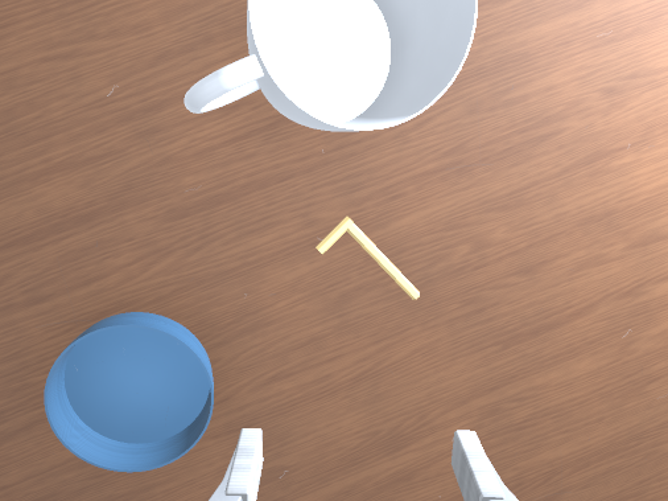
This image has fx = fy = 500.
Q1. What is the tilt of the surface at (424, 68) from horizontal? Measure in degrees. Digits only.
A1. 88

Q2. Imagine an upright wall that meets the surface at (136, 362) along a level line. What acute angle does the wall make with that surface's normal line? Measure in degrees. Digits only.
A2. 0

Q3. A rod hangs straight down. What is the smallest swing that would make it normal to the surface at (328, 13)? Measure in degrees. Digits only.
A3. 0

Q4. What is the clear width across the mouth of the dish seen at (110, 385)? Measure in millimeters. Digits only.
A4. 98

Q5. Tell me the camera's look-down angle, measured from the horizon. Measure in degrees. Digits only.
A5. 74

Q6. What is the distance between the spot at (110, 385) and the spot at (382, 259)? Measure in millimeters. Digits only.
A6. 201

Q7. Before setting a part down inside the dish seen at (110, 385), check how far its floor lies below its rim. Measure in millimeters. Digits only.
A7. 27

